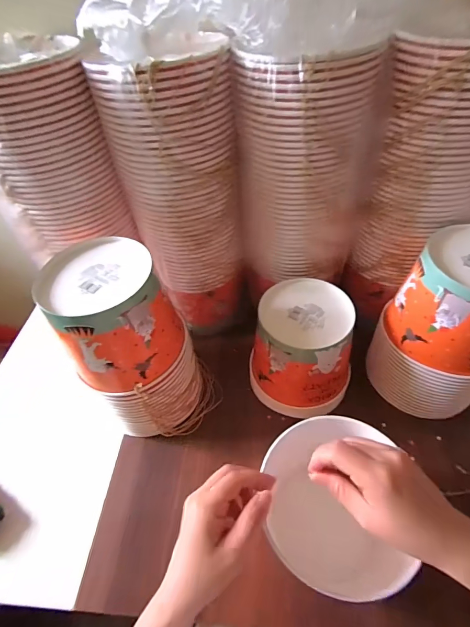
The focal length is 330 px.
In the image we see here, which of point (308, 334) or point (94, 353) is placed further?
point (308, 334)

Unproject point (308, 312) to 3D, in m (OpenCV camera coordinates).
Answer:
(0.105, -0.002, 0.476)

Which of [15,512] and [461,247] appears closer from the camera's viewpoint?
[461,247]

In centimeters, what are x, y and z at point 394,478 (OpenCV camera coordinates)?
(11.7, 12.1, 24.5)

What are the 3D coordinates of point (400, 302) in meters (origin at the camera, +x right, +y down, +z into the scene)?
(0.224, -0.015, 0.452)

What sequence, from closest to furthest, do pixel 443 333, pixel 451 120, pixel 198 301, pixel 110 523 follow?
pixel 451 120
pixel 443 333
pixel 110 523
pixel 198 301

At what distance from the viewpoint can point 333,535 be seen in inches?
17.17

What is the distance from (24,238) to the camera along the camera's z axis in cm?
47.0

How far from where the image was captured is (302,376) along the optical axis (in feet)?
1.514

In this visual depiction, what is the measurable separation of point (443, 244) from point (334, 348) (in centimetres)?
18.5

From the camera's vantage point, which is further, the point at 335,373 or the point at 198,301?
the point at 198,301

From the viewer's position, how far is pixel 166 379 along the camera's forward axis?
0.448 meters

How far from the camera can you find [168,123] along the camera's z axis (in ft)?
1.197

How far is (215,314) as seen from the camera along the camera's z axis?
0.610m

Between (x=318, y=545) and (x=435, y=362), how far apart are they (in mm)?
284

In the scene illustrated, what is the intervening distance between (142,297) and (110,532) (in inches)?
12.66

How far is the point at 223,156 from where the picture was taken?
0.420m

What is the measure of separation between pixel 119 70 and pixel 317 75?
0.198 meters

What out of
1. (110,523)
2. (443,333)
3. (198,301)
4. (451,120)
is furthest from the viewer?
(198,301)

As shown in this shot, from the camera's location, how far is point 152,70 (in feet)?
1.084

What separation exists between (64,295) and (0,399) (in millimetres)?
403

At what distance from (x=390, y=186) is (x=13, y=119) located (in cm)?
44.6

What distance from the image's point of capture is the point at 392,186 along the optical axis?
1.405 feet
